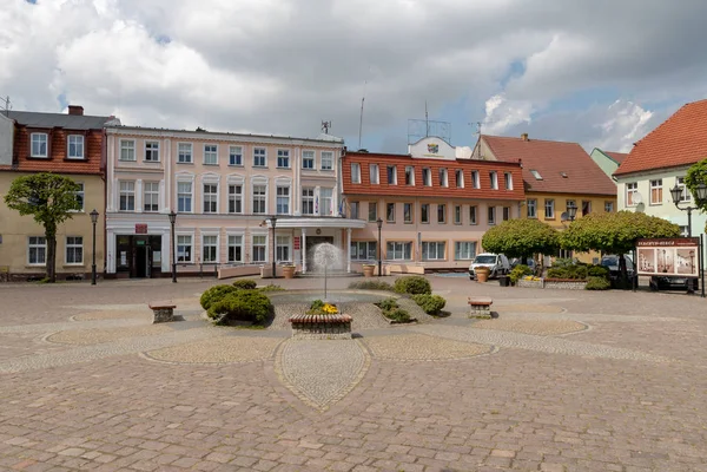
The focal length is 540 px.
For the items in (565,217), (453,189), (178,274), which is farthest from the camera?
(453,189)

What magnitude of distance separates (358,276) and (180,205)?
14.0 metres

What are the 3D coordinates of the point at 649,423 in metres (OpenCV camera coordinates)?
(3.32, 2.10, 6.07)

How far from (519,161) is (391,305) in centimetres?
3671

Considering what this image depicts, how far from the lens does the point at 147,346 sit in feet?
35.4

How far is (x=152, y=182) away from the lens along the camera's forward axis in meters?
38.7

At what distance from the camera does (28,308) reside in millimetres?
17953

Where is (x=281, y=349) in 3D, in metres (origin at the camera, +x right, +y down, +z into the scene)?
(-1.38, 2.17, 10.33)

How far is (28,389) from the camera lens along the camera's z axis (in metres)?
7.43

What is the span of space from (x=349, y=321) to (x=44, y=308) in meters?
12.0

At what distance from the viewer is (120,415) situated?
248 inches

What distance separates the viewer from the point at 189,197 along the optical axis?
39.6m

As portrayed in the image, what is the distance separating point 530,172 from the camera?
49469 mm

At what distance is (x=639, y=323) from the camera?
1391 cm

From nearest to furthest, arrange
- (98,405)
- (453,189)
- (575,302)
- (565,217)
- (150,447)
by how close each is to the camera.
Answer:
(150,447)
(98,405)
(575,302)
(565,217)
(453,189)

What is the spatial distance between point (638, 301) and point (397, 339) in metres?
12.9

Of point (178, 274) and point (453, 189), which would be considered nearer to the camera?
point (178, 274)

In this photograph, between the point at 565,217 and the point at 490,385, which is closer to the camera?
the point at 490,385

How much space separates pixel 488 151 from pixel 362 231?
16.4m

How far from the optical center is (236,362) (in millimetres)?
9234

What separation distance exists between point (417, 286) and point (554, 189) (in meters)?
36.2

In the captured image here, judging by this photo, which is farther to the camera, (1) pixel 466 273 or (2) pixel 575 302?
(1) pixel 466 273

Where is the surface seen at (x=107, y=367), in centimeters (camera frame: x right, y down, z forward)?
(-403, 216, 888)
